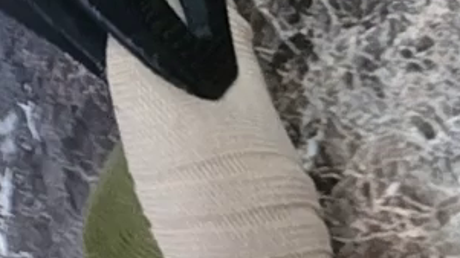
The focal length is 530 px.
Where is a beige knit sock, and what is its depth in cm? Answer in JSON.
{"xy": [228, 196], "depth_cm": 11.5}
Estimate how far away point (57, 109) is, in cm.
19.2
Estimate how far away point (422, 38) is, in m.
0.139
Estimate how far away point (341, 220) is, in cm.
14.2
